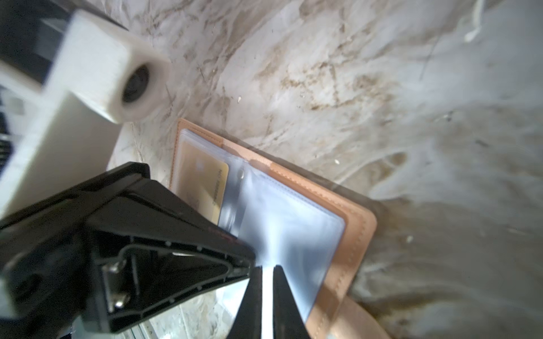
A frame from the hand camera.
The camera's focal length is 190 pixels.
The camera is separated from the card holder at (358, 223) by 84 mm.
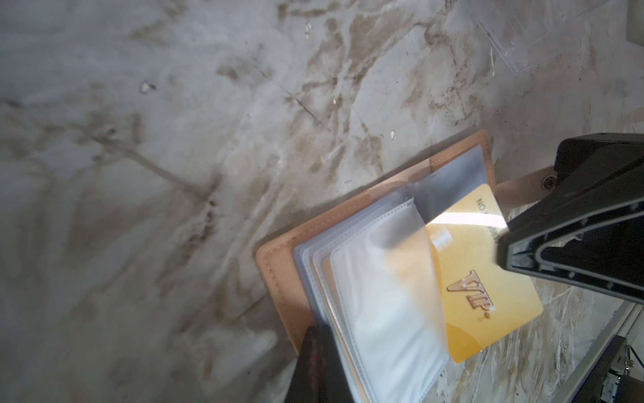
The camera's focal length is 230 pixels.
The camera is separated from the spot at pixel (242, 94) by 82 mm.
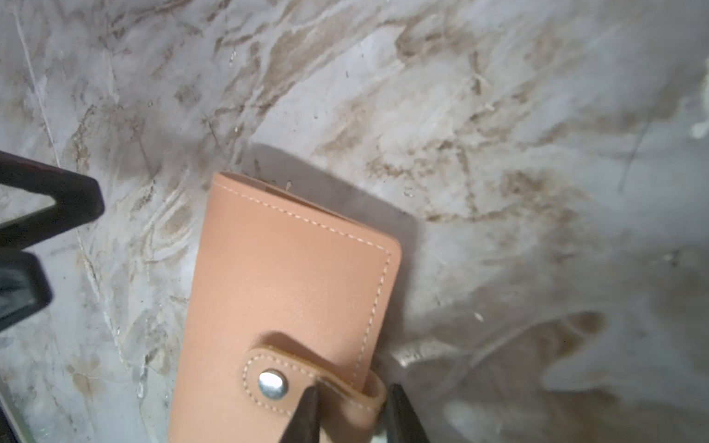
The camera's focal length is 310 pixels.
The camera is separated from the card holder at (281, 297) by 97 mm.
